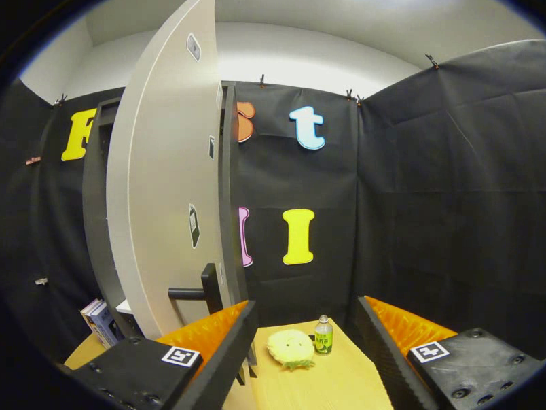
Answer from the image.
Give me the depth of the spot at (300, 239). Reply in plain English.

About 110.4 centimeters.

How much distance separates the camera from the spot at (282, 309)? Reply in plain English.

About 109.2 centimeters from the camera.

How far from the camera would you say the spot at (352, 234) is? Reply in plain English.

Depth: 117.2 centimeters.

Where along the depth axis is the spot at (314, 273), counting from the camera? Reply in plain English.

The camera is 112.7 centimeters from the spot at (314, 273).

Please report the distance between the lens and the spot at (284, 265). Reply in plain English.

Estimated at 109.0 centimeters.

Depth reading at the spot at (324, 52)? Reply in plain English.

Estimated at 115.2 centimeters.

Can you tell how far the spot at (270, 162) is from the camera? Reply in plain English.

105.3 centimeters.

